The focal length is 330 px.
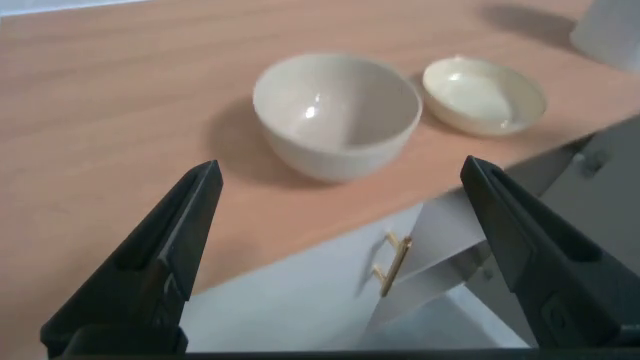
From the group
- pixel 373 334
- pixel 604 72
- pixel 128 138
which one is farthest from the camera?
pixel 373 334

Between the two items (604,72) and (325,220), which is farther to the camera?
(604,72)

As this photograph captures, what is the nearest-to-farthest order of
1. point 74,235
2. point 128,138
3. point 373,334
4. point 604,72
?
point 74,235
point 128,138
point 604,72
point 373,334

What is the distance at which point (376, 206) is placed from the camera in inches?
10.87

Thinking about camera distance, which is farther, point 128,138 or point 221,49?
point 221,49

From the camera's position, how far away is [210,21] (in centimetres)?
53.5

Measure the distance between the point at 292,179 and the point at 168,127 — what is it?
6.13 inches

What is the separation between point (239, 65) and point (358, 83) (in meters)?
0.206

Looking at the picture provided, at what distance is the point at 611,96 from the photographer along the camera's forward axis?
420 mm

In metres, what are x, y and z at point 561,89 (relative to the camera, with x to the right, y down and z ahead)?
(0.322, -0.125, 0.431)

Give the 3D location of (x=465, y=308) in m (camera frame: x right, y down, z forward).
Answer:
(0.454, 0.387, 1.010)

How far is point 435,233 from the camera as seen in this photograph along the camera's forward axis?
699mm

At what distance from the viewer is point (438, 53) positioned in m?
0.494

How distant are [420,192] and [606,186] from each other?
1.371 ft

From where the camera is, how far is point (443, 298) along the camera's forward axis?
102.4 centimetres

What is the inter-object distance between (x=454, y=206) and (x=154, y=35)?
673 millimetres

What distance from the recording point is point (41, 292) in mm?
217

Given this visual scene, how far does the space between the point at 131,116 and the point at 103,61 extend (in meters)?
0.147

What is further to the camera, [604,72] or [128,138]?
[604,72]

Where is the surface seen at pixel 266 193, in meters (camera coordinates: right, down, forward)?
(-0.045, 0.008, 0.284)

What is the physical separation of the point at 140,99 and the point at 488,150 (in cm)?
39.3

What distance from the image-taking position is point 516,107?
38.5cm

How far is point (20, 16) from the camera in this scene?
45.3 centimetres
